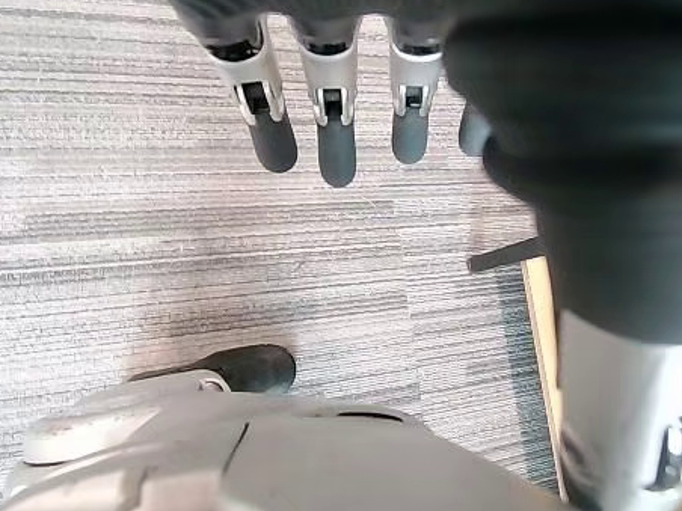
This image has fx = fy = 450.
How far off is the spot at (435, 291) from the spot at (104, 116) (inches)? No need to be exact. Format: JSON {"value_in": 18}
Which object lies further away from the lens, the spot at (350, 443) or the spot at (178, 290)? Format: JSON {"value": "spot at (178, 290)"}
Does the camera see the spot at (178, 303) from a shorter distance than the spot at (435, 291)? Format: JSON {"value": true}
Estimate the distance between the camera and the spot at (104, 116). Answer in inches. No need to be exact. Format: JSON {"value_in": 21}
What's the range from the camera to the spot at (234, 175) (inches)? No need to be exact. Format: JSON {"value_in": 22}
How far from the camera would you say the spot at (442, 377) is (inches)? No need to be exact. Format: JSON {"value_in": 23}
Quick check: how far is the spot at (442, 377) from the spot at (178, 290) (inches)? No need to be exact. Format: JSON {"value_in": 14}
